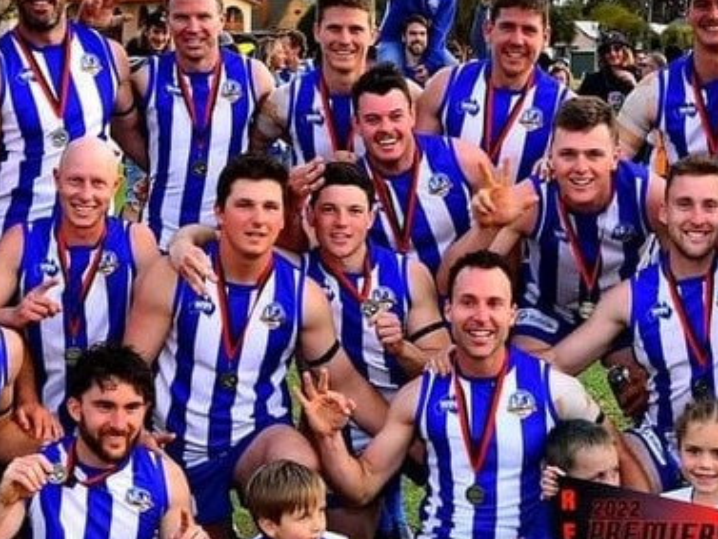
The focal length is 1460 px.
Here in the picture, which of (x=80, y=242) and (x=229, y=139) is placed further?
(x=229, y=139)

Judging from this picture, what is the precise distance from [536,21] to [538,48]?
0.43 feet

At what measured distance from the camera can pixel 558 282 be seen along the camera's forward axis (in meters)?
5.55

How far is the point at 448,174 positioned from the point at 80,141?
1.42m

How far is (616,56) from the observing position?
14.2 meters

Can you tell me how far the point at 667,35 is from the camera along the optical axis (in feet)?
175

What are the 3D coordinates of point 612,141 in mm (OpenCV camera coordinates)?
(936, -471, 5419)

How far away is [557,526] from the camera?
4.38 m

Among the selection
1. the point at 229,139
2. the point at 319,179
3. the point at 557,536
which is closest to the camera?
the point at 557,536

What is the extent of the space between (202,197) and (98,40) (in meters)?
0.77

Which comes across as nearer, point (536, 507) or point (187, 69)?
point (536, 507)

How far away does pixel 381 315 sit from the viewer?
511 centimetres

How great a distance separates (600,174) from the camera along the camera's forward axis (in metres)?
5.32

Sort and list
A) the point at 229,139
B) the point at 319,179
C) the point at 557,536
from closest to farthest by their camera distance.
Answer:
the point at 557,536
the point at 319,179
the point at 229,139

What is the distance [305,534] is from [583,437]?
918 millimetres

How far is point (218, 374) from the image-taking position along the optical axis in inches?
196

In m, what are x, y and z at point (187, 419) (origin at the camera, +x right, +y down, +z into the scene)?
(-0.59, 0.52, 4.99)

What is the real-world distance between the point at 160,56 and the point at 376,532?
7.39 ft

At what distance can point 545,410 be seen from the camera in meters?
4.63

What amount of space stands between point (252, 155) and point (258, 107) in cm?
114

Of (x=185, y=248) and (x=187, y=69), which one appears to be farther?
(x=187, y=69)

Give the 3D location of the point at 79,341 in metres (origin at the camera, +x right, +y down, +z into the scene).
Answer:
(-0.98, 0.25, 5.06)

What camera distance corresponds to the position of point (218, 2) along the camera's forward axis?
6132 mm
